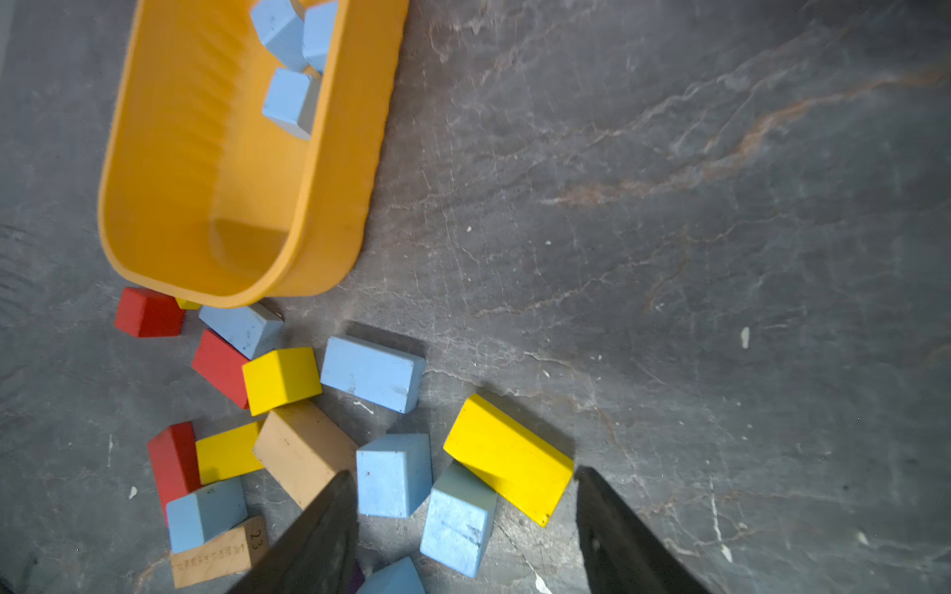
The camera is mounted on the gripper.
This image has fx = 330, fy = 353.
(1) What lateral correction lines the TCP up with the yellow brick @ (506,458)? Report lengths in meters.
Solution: Right by 0.020 m.
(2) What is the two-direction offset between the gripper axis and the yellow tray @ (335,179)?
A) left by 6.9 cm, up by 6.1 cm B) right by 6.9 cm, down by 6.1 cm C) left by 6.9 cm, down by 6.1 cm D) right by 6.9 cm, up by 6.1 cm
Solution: A
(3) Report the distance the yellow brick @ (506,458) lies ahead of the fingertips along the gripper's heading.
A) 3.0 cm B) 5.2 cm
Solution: B
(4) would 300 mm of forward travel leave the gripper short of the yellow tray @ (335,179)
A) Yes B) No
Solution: B
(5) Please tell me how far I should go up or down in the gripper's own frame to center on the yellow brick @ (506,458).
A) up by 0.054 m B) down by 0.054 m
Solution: B
